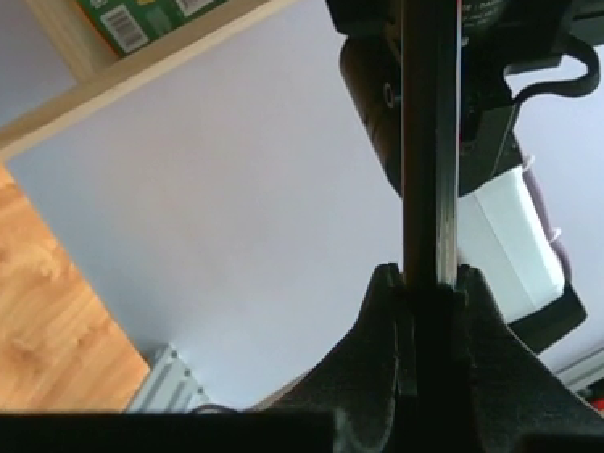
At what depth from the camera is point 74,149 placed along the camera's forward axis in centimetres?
87.3

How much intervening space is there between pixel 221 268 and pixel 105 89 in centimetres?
36.5

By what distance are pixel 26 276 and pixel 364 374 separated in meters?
0.730

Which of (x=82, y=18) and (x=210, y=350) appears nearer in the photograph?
(x=82, y=18)

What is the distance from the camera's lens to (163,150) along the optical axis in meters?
0.863

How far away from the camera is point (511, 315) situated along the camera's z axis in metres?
0.448

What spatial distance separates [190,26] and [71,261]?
15.06 inches

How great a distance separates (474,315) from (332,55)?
72.4 centimetres

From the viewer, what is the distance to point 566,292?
0.450 meters

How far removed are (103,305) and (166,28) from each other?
1.443 feet

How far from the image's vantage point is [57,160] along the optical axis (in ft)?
2.887

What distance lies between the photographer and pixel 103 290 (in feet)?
3.063

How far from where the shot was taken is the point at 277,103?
2.712 feet

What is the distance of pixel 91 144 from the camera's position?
86.9 cm

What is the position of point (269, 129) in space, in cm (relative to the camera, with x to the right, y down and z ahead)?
(-3.4, -11.4, 83.9)

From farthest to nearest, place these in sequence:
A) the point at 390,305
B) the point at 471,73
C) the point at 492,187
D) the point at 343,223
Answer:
the point at 343,223 > the point at 492,187 > the point at 471,73 > the point at 390,305

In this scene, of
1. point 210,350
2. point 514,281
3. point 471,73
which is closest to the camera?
point 471,73

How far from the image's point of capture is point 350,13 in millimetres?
260

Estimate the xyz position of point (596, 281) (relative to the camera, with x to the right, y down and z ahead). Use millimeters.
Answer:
(378, 72, 850)

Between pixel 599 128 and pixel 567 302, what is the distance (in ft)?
1.386

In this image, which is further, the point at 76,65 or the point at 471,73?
the point at 76,65

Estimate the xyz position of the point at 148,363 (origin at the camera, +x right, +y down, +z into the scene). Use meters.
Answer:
(-0.182, 0.168, 0.921)

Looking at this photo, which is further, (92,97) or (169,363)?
(169,363)
